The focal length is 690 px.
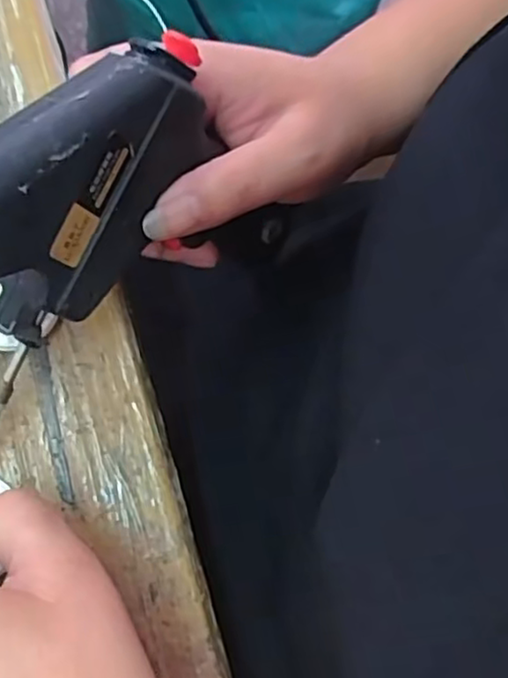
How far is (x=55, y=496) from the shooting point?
23.6 centimetres

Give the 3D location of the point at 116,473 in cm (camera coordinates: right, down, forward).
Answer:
(-5.1, 4.9, 24.2)

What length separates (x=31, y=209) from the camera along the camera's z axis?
0.587 feet

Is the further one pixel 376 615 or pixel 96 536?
pixel 96 536

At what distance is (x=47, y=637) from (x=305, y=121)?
181 millimetres

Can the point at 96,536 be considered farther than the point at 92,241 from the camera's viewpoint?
Yes

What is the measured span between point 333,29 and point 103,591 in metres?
0.697

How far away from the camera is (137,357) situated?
0.837 feet

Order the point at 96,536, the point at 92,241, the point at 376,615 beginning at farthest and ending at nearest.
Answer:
the point at 96,536 > the point at 92,241 > the point at 376,615

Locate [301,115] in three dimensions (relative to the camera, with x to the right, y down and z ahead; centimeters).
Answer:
(1.3, -7.4, 24.4)

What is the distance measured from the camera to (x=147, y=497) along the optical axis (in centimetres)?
24.2

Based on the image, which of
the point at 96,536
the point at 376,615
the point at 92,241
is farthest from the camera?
the point at 96,536

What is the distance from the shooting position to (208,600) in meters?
0.241

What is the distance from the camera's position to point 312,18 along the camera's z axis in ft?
2.369

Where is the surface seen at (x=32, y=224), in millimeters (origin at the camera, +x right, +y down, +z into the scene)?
(-62, -31, 182)

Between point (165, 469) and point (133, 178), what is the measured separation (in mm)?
104

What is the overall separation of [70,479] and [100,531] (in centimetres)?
2.1

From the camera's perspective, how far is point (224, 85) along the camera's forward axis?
0.239 metres

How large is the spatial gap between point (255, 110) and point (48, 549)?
160mm

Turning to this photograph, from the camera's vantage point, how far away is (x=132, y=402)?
0.249 metres

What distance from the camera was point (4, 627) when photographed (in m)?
0.149

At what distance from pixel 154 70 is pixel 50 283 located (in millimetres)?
69
